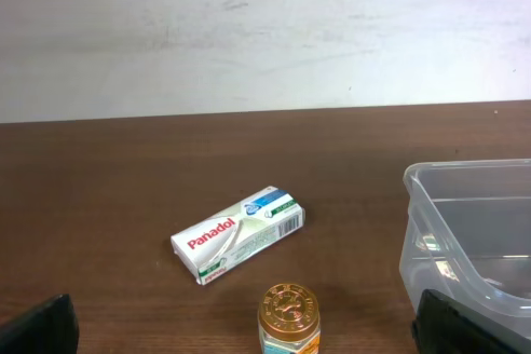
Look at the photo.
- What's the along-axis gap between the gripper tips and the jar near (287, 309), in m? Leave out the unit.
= 0.096
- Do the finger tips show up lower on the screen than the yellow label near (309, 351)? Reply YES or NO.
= NO
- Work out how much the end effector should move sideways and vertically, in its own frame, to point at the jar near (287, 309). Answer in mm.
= right: 25, down: 97
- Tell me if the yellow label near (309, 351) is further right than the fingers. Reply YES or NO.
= YES
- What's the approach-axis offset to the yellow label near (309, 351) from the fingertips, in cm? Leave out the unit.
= 9.0
